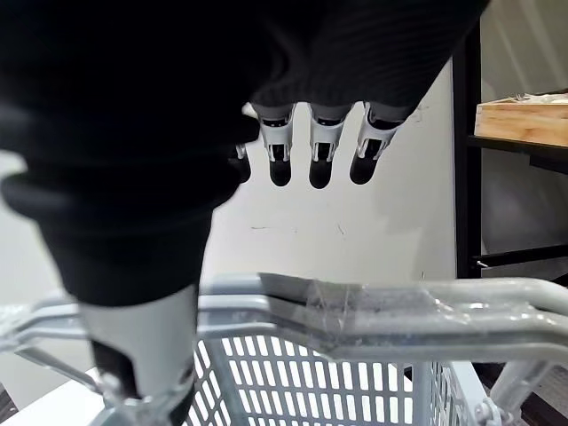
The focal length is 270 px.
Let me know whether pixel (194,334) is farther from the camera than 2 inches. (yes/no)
Yes.
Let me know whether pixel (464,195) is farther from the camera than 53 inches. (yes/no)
No.
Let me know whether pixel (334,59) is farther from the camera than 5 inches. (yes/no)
No.
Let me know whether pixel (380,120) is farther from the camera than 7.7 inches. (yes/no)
No.
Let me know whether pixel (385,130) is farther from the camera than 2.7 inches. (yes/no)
Yes.
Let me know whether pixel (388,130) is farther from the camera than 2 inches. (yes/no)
Yes.
